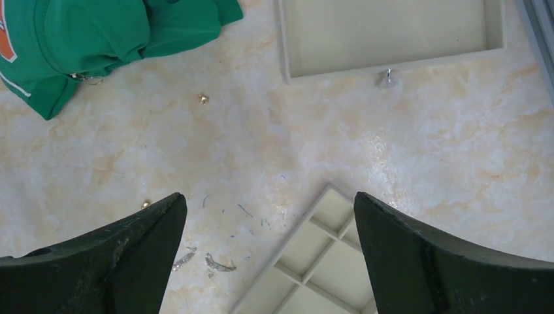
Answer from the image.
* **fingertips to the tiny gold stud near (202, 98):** 0.248 metres
